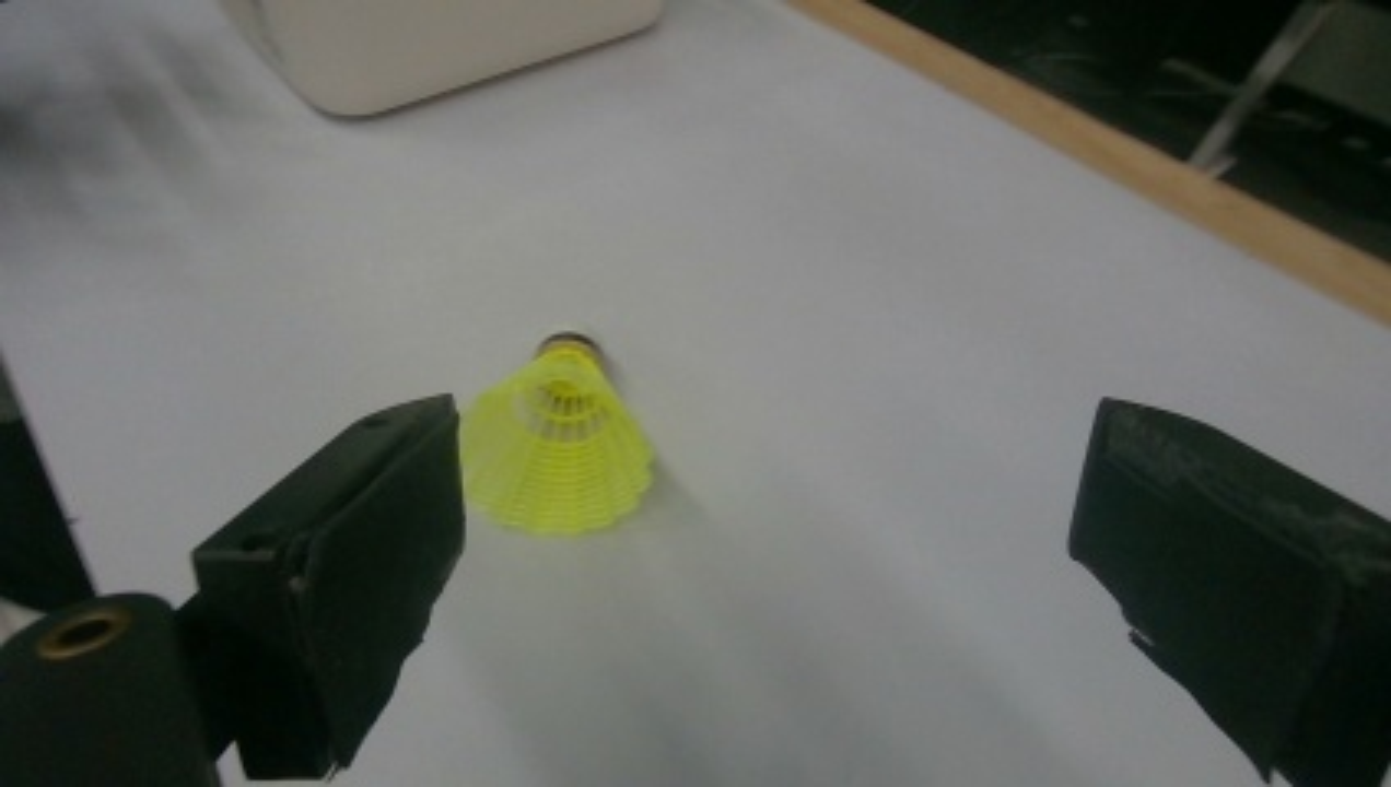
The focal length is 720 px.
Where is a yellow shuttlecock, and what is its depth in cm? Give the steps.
Pixel: (559, 450)
Opposite edges: (510, 381), (589, 528)
Size in pixels = √((589 − 510)² + (528 − 381)²) = 167 px
Real size ≈ 5.8 cm
Depth = focal length × real size / size in pixels = 720 × 5.8 / 167 = 25.0 cm
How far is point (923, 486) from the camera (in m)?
0.27
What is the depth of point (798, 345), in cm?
31.2
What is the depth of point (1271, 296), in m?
0.36
